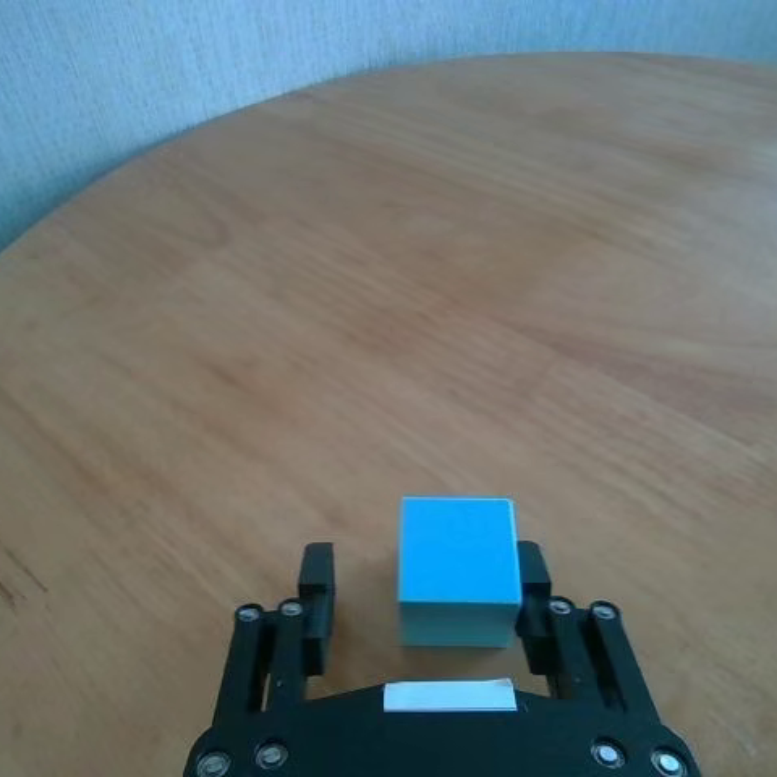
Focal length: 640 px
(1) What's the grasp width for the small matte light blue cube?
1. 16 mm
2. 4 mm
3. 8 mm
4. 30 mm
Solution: 4
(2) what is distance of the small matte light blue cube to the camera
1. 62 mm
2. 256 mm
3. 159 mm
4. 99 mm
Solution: 3
